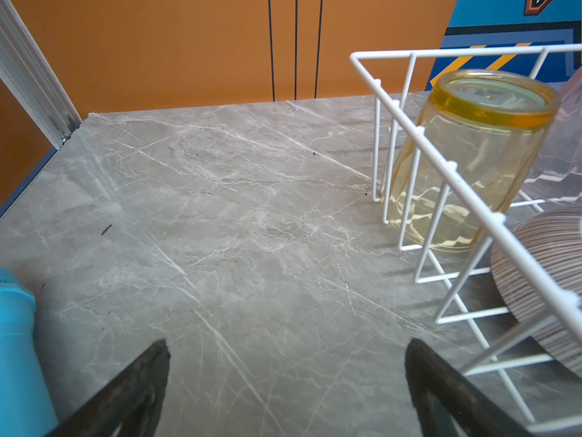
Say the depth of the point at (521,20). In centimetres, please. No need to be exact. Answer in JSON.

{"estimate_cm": 39}

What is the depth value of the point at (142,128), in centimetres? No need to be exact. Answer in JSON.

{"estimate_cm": 34}

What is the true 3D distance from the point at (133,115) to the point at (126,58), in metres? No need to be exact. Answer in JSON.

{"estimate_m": 0.07}

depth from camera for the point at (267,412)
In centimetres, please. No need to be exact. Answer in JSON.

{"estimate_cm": 14}

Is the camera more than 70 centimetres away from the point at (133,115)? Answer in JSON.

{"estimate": false}

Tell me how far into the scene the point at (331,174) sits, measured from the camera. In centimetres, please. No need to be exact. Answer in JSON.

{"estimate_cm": 28}

